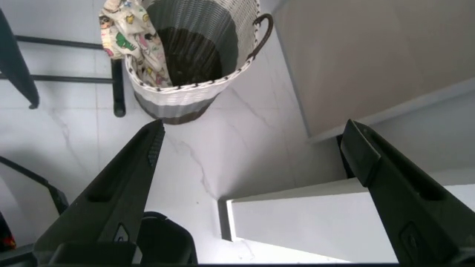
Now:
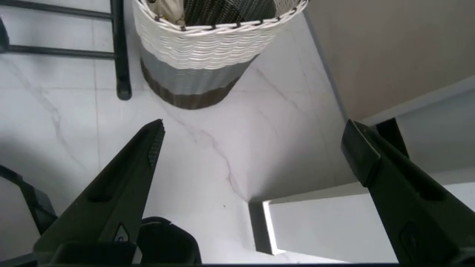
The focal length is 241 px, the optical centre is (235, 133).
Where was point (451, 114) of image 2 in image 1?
[387, 133]
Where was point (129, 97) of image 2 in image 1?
[123, 114]
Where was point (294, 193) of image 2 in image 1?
[257, 193]
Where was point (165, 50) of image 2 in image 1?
[148, 96]
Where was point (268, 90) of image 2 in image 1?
[240, 106]
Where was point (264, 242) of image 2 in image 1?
[227, 232]
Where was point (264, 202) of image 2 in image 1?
[228, 201]
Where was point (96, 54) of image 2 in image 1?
[98, 80]
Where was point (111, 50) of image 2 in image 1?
[110, 76]
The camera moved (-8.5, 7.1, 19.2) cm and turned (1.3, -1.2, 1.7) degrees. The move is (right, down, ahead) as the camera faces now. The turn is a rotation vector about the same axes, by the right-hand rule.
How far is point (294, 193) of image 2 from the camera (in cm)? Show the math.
Match in image 1: (257, 193)
Lens distortion: small
Corrected for the turn = (257, 193) rotated by (-1.3, 1.2, -1.7) degrees = (264, 198)
Disparity in x = 264 - 294 = -30 px
Pixels from centre = 264 - 235 = 29 px
Depth = (focal length · move right - pixels from centre · move ahead) / disparity = (241 · (-8.5) - 29 · 19.2) / (-30) = (-2048.5 - 556.8) / (-30) = -2605.3 / (-30) = 86.8 cm
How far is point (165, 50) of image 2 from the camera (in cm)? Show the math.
Match in image 1: (148, 96)
Lens distortion: small
Corrected for the turn = (148, 96) rotated by (-1.3, 1.2, -1.7) degrees = (153, 104)
Disparity in y = 104 - 50 = 54 px
Pixels from centre = 104 - 133 = -29 px
Depth = (focal length · move down - pixels from centre · move ahead) / disparity = (241 · 7.1 - (-29) · 19.2) / 54 = (1711.1 - (-556.8)) / 54 = 2267.9 / 54 = 42.0 cm
